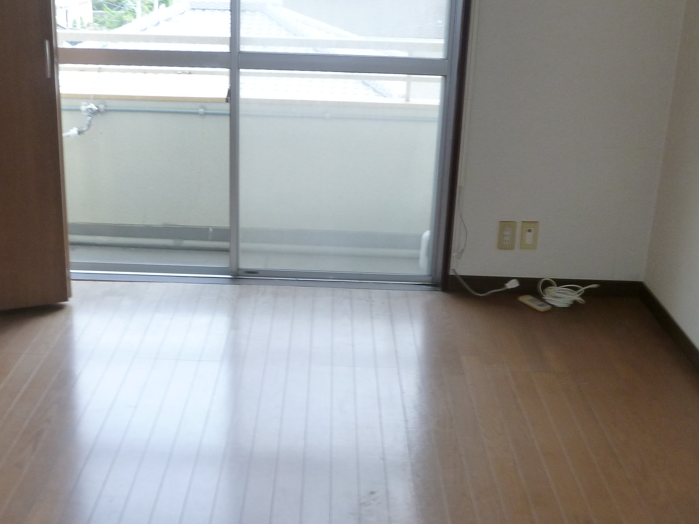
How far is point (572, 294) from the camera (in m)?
3.680
